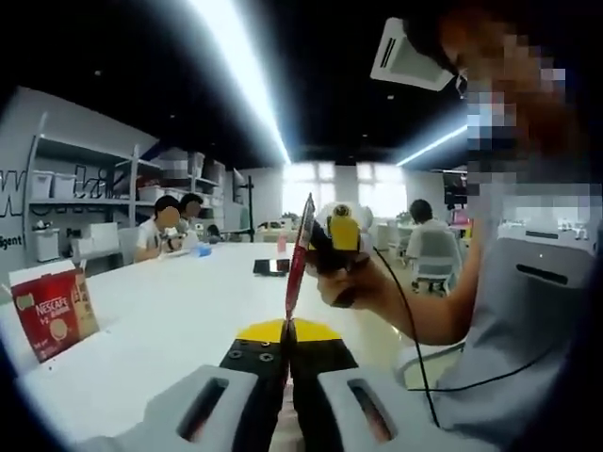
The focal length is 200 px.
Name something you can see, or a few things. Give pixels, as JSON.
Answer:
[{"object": "thin red foil coffee pouch", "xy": [299, 252]}]

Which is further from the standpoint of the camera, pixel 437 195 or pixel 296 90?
pixel 437 195

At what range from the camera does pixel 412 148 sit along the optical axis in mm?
3914

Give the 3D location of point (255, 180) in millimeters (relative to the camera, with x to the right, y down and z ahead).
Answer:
(-1047, -1239, 4989)

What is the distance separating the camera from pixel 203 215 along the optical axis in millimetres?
3717

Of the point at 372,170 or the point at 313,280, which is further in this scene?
the point at 372,170

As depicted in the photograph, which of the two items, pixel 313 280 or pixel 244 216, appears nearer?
pixel 313 280

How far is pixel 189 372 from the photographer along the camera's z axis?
0.25m

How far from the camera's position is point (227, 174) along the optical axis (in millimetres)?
4695

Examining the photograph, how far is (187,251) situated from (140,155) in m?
2.41

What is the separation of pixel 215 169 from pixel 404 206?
15.792 feet

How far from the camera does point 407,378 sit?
31.6cm

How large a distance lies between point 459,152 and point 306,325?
5585 millimetres

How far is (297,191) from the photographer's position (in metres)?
4.91

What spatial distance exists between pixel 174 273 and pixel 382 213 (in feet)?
15.77

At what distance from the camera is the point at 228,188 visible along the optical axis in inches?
185.41

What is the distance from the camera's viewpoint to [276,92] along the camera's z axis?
2239 mm

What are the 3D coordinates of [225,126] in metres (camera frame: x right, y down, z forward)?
(-1.257, -1.809, 3.064)
